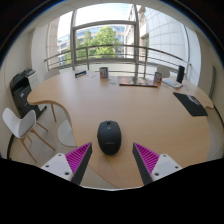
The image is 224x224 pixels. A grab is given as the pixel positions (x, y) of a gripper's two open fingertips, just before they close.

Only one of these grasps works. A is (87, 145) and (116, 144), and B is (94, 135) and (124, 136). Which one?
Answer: B

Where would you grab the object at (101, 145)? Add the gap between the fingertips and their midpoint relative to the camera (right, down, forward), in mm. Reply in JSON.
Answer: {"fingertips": [[94, 136], [124, 137]], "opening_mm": 88, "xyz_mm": [-8, 71, 240]}

